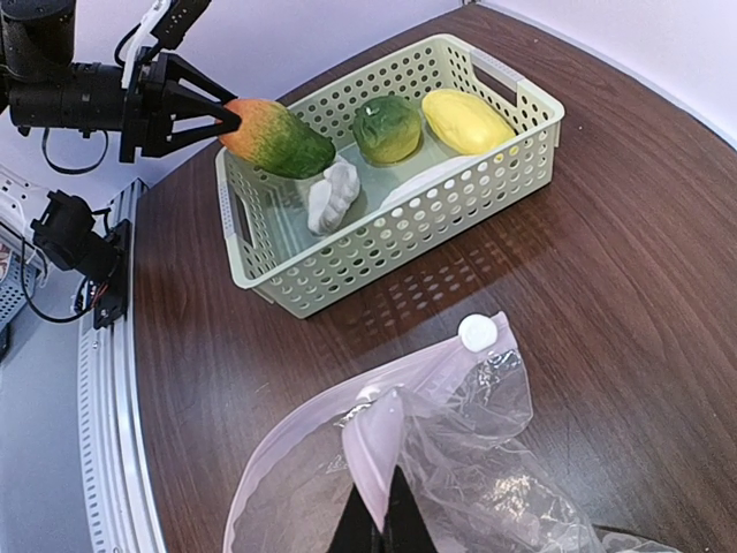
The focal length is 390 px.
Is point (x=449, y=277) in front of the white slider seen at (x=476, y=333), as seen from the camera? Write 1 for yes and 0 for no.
0

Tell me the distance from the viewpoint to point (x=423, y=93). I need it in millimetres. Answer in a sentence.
The estimated depth of point (x=423, y=93) from the camera is 433 millimetres.

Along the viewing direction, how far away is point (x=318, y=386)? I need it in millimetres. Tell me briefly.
The camera sees point (x=318, y=386) at a depth of 311 millimetres.

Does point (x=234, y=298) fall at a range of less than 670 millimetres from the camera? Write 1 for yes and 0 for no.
1

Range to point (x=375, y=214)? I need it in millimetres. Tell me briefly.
Looking through the camera, point (x=375, y=214) is about 272 millimetres away.

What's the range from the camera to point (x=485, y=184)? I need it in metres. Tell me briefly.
From the lens, point (x=485, y=184) is about 0.296 metres away.

